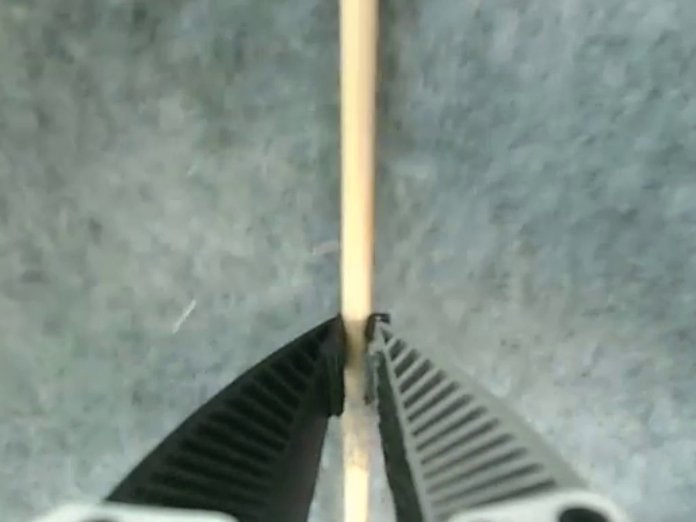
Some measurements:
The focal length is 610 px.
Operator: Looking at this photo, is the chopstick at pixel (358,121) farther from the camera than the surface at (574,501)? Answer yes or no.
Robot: Yes
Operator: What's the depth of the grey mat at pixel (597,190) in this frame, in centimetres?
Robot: Roughly 11 cm
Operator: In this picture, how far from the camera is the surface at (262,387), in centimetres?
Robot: Roughly 11 cm
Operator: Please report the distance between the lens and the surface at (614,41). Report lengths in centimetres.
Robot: Roughly 10 cm
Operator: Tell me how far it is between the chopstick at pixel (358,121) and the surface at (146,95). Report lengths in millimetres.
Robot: Roughly 39 mm
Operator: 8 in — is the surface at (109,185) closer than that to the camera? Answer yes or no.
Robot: Yes
